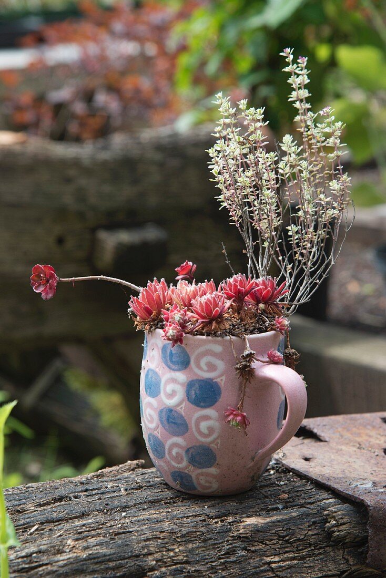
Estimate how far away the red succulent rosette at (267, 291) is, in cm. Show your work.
Edge pixels: (247, 295), (287, 290)
True size ~ 2.4 cm
Size in the image = sqrt((287 - 247)**2 + (295 - 290)**2) = 40 px
Focal length ~ 1570 px
Distance = focal length * true size / size in the image = 1570 * 2.4 / 40 = 94.2 cm
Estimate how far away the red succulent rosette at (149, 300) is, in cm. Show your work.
Edge pixels: (134, 316), (167, 285)
True size ~ 2.8 cm
Size in the image = sqrt((167 - 134)**2 + (316 - 285)**2) = 45 px
Distance = focal length * true size / size in the image = 1570 * 2.8 / 45 = 97.7 cm
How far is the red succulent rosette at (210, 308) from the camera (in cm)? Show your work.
Edge pixels: (191, 304), (230, 304)
True size ~ 2.3 cm
Size in the image = 230 - 191 = 39 px
Distance = focal length * true size / size in the image = 1570 * 2.3 / 39 = 92.6 cm
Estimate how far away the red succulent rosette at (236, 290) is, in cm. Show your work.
Edge pixels: (251, 278), (234, 310)
True size ~ 2.2 cm
Size in the image = sqrt((251 - 234)**2 + (310 - 278)**2) = 36 px
Distance = focal length * true size / size in the image = 1570 * 2.2 / 36 = 95.9 cm
